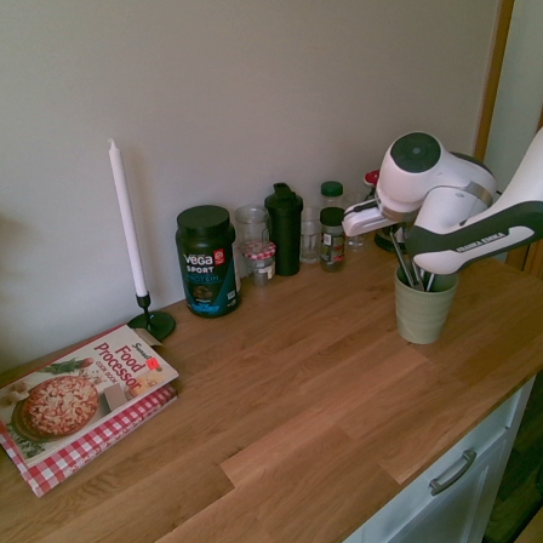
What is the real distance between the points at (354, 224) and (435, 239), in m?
0.21
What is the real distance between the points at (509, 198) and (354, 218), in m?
0.33
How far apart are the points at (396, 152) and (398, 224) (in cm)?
27.8
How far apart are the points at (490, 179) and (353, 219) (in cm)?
23.8
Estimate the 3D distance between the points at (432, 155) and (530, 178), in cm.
16.8
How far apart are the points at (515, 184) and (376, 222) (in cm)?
34.4
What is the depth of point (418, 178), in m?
0.69
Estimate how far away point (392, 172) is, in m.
0.70
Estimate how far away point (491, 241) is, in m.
0.61
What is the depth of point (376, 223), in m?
0.89
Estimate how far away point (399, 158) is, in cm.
69.4
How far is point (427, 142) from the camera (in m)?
0.69
